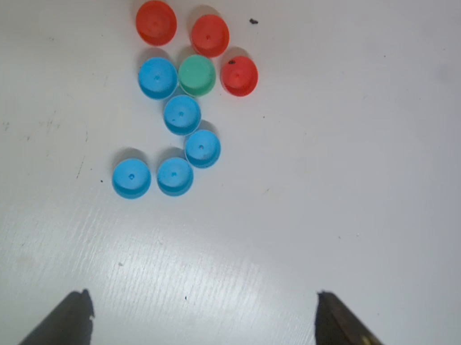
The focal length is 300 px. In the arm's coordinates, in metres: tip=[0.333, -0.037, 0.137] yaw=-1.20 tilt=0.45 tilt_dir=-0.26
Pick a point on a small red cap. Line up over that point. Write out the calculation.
Small red cap: at (157, 19)
Going straight down, the gripper lands at: (154, 192)
Error right in the picture ≈ 0.003 m
Error up in the picture ≈ 0.110 m
Picture right, in the arm's axes = (cos(yaw), sin(yaw)) = (cos(-1.20), sin(-1.20)) = (0.362, -0.932)
Picture up, in the arm's axes = (-sin(yaw), cos(yaw)) = (0.932, 0.362)
Move = error right × picture right + error up × picture up = 0.003 × (0.362, -0.932) + 0.110 × (0.932, 0.362) = (0.104, 0.037) m
Goal = tip + move = (0.333, -0.037) + (0.104, 0.037) = (0.437, 0.000) m
Length of the move = √(0.104² + 0.037²) = 0.110 m
Already lined up (within 0.02 m)? 0.110 ≥ 0.02, so no
